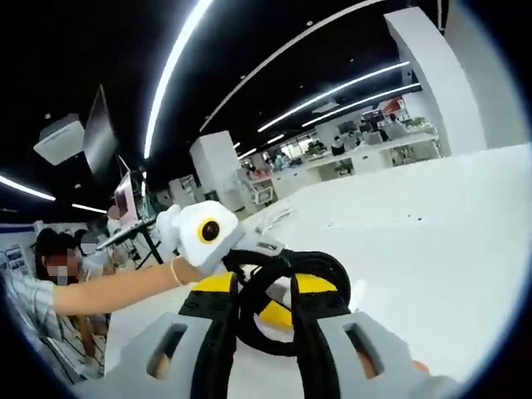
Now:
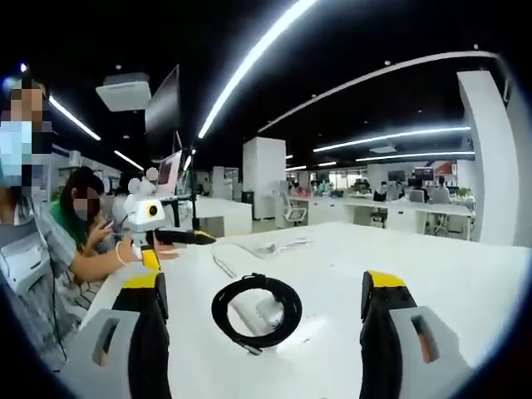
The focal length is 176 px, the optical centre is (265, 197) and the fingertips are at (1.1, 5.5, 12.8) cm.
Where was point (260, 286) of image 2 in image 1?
[285, 274]
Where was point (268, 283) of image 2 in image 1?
[292, 264]
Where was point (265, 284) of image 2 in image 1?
[288, 268]
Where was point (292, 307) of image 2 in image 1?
[330, 272]
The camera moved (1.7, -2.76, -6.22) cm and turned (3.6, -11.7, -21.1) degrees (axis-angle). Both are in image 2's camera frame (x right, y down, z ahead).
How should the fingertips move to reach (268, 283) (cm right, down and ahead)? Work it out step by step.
Same point in image 1: (292, 264)
Lens distortion: small
Corrected for the turn = (292, 264) rotated by (-3.6, 11.7, 21.1) degrees = (300, 292)
Shift in x = 300 - 268 = 32 px
Pixels from centre = 300 - 265 = 35 px
Depth = (focal length * move right - pixels from centre * move ahead) / shift = (176 * 1.7 - 35 * (-6.22)) / 32 = (299.2 - (-217.7)) / 32 = 516.9 / 32 = 16.2 cm
Right of the camera: about 0.4 cm
Down from the camera: about 8.7 cm
Offset = (right, down, depth) - fingertips = (0.4, 8.7, 16.2) - (1.1, 5.5, 12.8) = (-0.7, 3.2, 3.4) cm
If I closed now, would that point be between the fingertips? no
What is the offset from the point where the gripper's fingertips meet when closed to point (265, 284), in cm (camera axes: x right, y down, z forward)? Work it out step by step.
Same point in image 1: (288, 268)
Lens distortion: small
Corrected for the turn = (288, 268) rotated by (-3.6, 11.7, 21.1) degrees = (295, 294)
Shift in x = 295 - 265 = 30 px
Pixels from centre = 295 - 265 = 30 px
Depth = (focal length * move right - pixels from centre * move ahead) / shift = (176 * 1.7 - 30 * (-6.22)) / 30 = (299.2 - (-186.6)) / 30 = 485.8 / 30 = 16.2 cm
Right of the camera: about 0.0 cm
Down from the camera: about 8.8 cm
Offset = (right, down, depth) - fingertips = (0.0, 8.8, 16.2) - (1.1, 5.5, 12.8) = (-1.1, 3.3, 3.4) cm
If I closed now, would that point be between the fingertips? no
